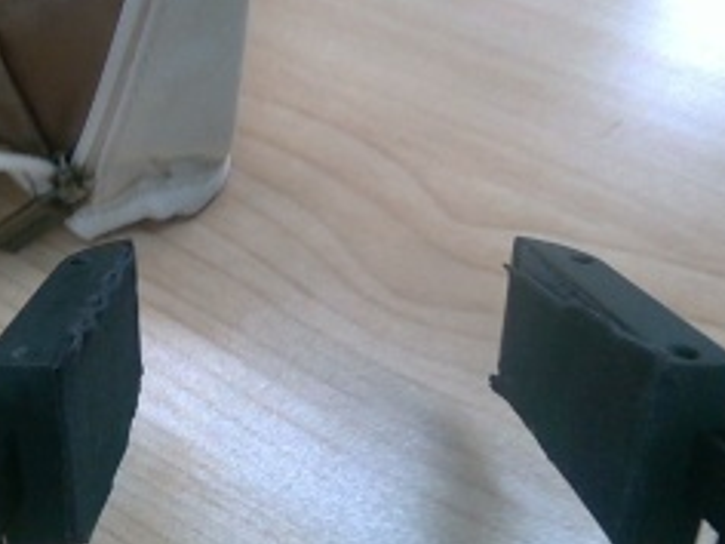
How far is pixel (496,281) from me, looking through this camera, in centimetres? That's 14.6 cm.
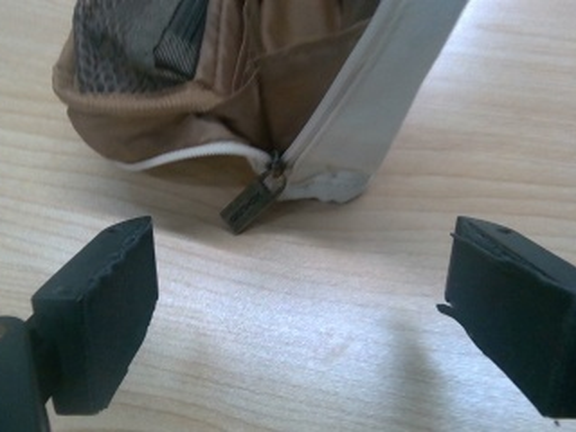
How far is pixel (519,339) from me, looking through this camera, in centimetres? That's 7.4 cm.
